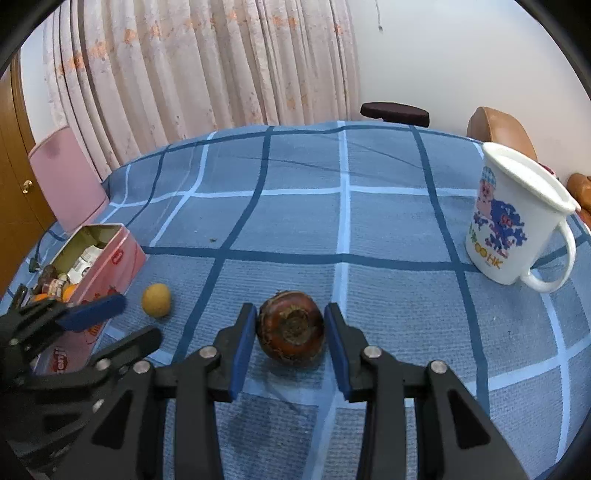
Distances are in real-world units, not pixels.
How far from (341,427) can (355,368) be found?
54mm

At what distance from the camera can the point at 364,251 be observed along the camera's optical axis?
6.87 inches

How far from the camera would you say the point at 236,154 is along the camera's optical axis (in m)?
0.296

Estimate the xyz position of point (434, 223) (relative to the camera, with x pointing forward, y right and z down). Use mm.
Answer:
(188, 144, -29)

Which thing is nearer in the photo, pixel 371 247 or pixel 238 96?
pixel 371 247

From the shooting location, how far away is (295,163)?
0.896 feet

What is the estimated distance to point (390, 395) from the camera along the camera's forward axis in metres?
0.053

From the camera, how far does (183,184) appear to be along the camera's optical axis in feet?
1.008

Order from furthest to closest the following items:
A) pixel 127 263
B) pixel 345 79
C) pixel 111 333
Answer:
pixel 345 79
pixel 127 263
pixel 111 333

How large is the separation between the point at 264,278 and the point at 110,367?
12.5 centimetres

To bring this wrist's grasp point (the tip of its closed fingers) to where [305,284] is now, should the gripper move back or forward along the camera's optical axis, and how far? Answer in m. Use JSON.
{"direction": "forward", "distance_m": 0.032}

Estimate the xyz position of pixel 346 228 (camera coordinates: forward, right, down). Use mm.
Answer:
(197, 51, -22)

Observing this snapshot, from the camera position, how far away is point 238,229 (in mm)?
222

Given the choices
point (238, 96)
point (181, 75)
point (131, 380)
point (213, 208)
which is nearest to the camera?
point (131, 380)

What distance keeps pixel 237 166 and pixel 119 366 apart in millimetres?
277

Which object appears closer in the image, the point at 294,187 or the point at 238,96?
the point at 294,187

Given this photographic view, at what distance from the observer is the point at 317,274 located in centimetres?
16.5

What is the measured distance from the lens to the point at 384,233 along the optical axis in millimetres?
186

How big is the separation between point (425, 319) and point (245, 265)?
0.145m

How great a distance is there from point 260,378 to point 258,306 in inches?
2.05

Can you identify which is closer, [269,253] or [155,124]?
[269,253]

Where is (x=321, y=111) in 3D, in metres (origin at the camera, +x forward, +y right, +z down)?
(1.647, 0.276, -1.211)

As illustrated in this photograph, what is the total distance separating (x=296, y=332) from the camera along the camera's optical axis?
0.367 ft

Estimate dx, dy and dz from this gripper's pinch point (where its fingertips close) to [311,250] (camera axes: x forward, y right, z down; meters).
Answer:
(0.056, 0.017, -0.038)

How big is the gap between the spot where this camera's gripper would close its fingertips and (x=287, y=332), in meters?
0.019

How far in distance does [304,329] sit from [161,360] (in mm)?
109

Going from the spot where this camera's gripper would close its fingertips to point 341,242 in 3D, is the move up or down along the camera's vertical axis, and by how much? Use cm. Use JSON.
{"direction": "up", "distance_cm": 4.6}
